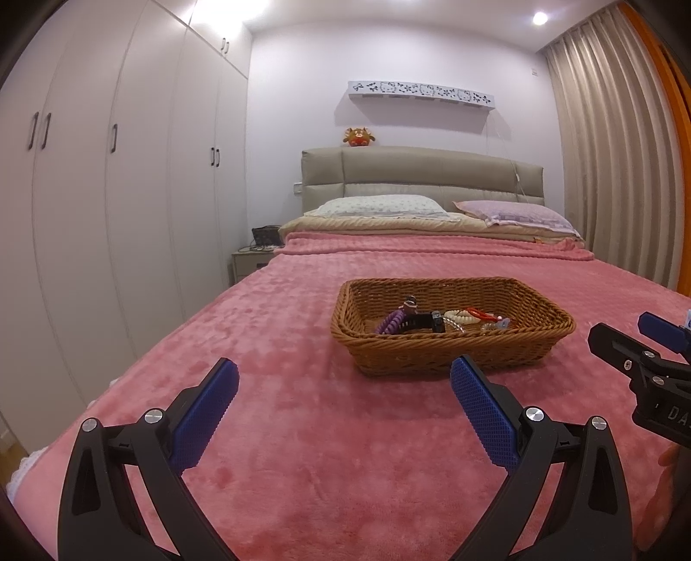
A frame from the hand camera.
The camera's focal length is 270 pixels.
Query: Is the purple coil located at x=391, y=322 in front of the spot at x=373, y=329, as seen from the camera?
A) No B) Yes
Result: B)
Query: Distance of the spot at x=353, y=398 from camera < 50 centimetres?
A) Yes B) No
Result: A)
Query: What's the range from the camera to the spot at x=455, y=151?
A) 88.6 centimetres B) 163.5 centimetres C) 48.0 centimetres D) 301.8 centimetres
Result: B)
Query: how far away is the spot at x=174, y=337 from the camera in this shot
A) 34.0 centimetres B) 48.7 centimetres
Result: A)
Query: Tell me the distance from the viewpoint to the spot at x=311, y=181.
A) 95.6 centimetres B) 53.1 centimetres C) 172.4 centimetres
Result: C)
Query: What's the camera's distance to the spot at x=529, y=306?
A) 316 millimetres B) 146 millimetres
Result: A)
